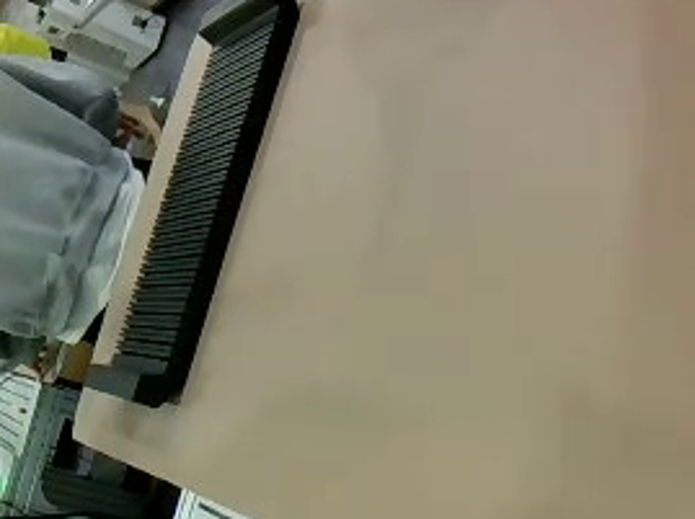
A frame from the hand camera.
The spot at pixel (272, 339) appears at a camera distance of 78.7cm.
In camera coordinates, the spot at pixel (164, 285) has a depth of 97.8cm.
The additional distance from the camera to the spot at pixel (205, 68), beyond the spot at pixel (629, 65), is 58.1cm.
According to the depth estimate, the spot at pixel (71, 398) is 204.6cm from the camera.
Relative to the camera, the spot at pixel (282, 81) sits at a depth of 96.7cm.
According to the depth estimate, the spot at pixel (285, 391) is 74.0cm from the camera.
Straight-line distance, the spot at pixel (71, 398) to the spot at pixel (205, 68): 117.5cm.
